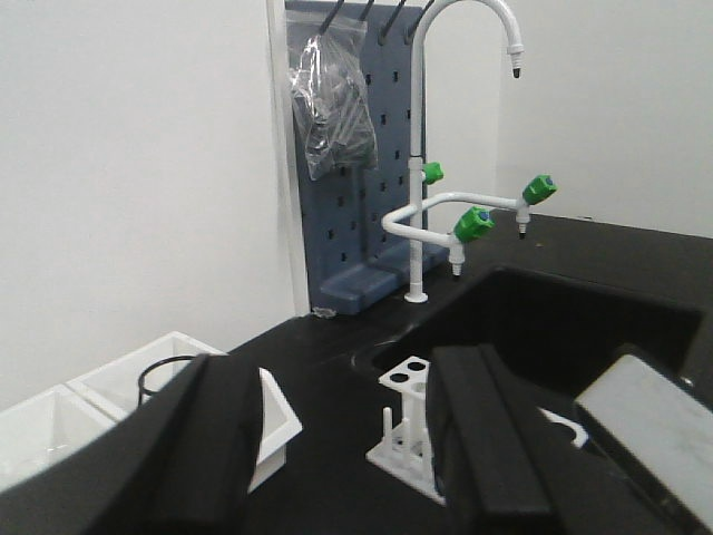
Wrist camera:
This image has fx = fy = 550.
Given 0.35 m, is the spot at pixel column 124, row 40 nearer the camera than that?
No.

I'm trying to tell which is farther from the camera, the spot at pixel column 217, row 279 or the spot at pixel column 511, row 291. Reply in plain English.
The spot at pixel column 511, row 291 is deeper.

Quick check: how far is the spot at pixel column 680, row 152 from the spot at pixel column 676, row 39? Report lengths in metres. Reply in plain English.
Close to 0.27 m.

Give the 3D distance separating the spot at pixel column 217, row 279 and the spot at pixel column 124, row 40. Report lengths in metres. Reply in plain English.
The distance is about 0.38 m.

